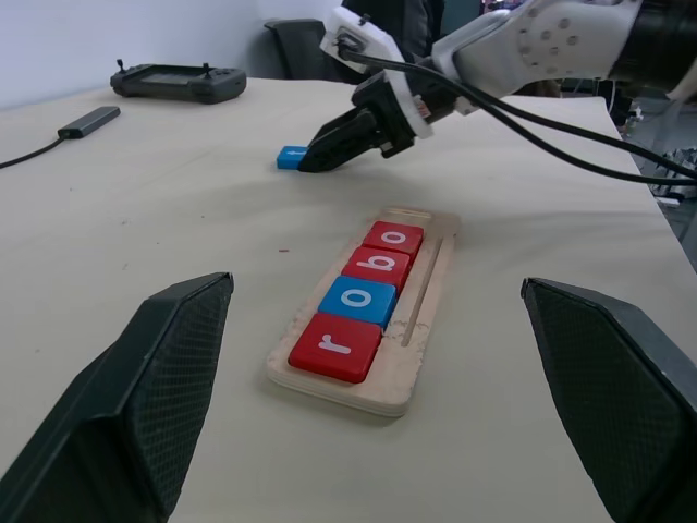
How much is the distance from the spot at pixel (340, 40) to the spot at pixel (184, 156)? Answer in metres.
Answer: about 0.205m
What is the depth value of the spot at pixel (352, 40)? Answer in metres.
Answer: about 0.325m
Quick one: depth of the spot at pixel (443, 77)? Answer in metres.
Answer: about 0.299m
